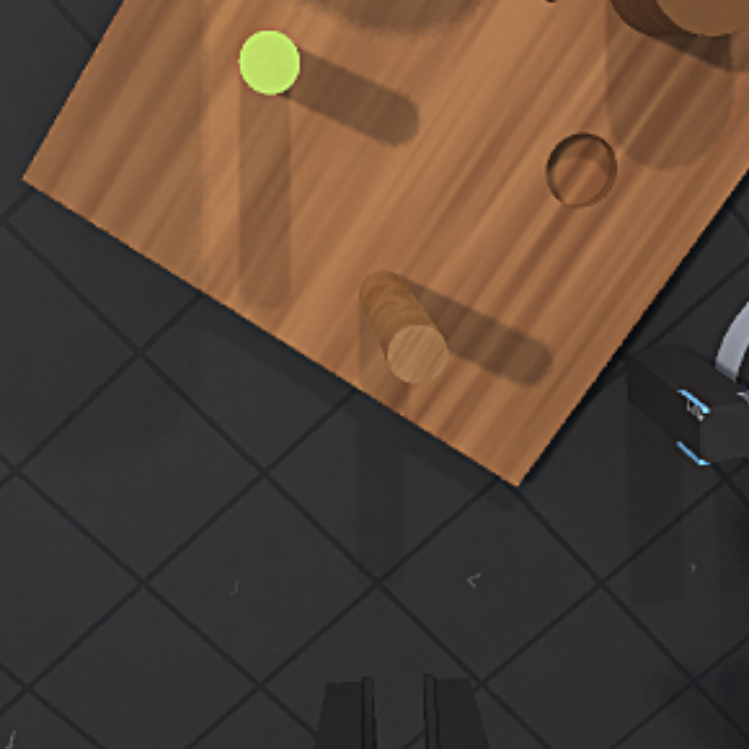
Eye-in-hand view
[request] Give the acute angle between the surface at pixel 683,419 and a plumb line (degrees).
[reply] approximately 0 degrees
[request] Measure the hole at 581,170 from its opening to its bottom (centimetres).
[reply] approximately 0.7 centimetres
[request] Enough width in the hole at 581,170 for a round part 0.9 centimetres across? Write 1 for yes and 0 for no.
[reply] 1
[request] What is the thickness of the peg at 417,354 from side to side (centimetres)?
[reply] approximately 1.2 centimetres
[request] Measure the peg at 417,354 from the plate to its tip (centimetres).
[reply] approximately 6.3 centimetres
